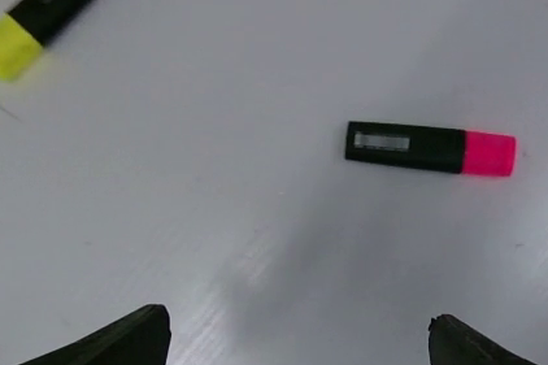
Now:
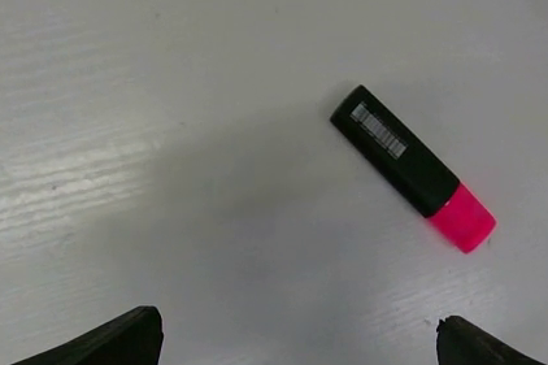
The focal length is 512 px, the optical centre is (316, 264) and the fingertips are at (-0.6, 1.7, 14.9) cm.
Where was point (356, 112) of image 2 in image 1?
[357, 141]
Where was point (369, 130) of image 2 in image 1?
[375, 146]
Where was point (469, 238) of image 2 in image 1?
[503, 163]
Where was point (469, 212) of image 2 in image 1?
[489, 146]
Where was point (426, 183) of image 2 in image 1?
[441, 150]
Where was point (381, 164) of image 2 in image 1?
[400, 161]
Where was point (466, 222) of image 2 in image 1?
[493, 154]
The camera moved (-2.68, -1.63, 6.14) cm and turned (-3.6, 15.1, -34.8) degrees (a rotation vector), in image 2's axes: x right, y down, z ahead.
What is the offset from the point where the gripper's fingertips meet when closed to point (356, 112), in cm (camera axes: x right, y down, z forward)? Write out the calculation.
Match in image 1: (357, 141)
Lens distortion: small
With the camera's turn undone = (357, 141) rotated by (3.6, -15.1, 34.8) degrees = (303, 115)
Shift in x = 303 - 356 = -53 px
Pixels from centre = 303 - 316 = -13 px
Depth = (focal length × move right - pixels from centre × move ahead) / shift = (512 × (-2.68) - (-13) × 6.14) / (-53) = (-1372.16 - (-79.82)) / (-53) = -1292.34 / (-53) = 24.4 cm
Right of the camera = (x - centre x) × depth / focal length = (356 - 316) × 24.4 / 512 = 1.9 cm
Down from the camera = (y - centre y) × depth / focal length = (112 - 264) × 24.4 / 512 = -7.2 cm
From the fingertips = (right, down, depth) - fingertips = (1.9, -7.2, 24.4) - (-0.6, 1.7, 14.9) = (2.5, -8.9, 9.5) cm
Between the fingers? no
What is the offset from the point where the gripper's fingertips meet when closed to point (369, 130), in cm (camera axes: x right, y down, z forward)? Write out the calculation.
Match in image 1: (375, 146)
Lens distortion: small
With the camera's turn undone = (375, 146) rotated by (3.6, -15.1, 34.8) degrees = (314, 131)
Shift in x = 314 - 369 = -55 px
Pixels from centre = 314 - 316 = -2 px
Depth = (focal length × move right - pixels from centre × move ahead) / shift = (512 × (-2.68) - (-2) × 6.14) / (-55) = (-1372.16 - (-12.28)) / (-55) = -1359.88 / (-55) = 24.7 cm
Right of the camera = (x - centre x) × depth / focal length = (369 - 316) × 24.7 / 512 = 2.6 cm
Down from the camera = (y - centre y) × depth / focal length = (130 - 264) × 24.7 / 512 = -6.5 cm
From the fingertips = (right, down, depth) - fingertips = (2.6, -6.5, 24.7) - (-0.6, 1.7, 14.9) = (3.2, -8.2, 9.8) cm
Between the fingers? no
